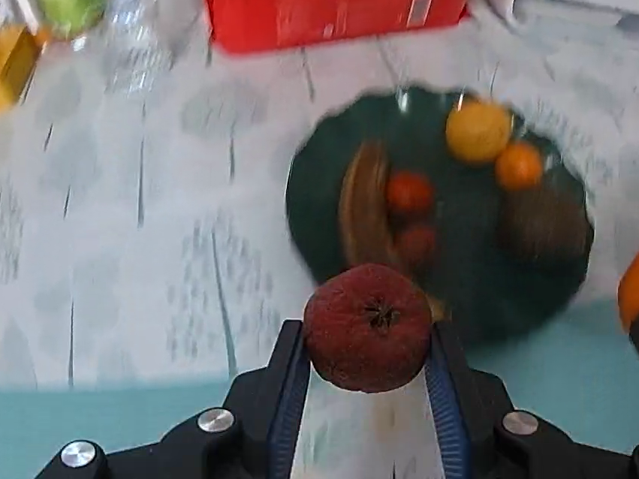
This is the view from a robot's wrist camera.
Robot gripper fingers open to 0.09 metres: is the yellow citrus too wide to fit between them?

No.

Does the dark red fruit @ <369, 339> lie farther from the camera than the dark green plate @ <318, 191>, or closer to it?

closer

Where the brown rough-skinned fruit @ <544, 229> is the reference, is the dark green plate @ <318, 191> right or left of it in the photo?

left

